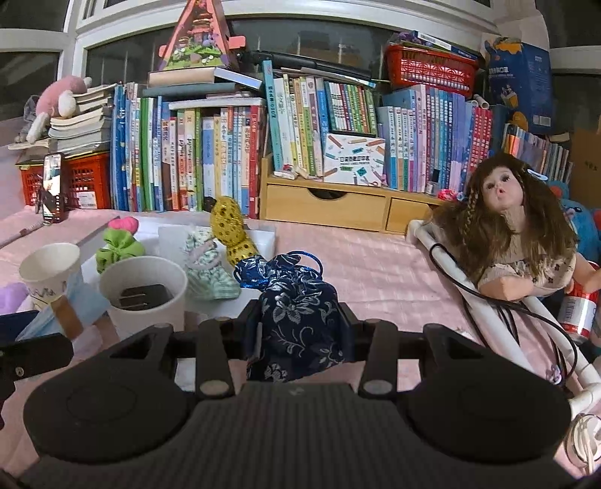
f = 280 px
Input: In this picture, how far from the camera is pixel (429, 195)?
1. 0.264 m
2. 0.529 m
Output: 2.
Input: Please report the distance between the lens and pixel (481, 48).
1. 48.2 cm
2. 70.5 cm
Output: 1.
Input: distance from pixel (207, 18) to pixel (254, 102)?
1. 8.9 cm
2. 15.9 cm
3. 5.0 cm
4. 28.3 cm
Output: 4.
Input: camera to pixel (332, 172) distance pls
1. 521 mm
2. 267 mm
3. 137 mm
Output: 1.
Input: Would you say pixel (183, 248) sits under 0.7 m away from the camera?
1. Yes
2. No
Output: 1.
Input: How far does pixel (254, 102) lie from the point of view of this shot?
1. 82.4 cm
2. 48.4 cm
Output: 2.
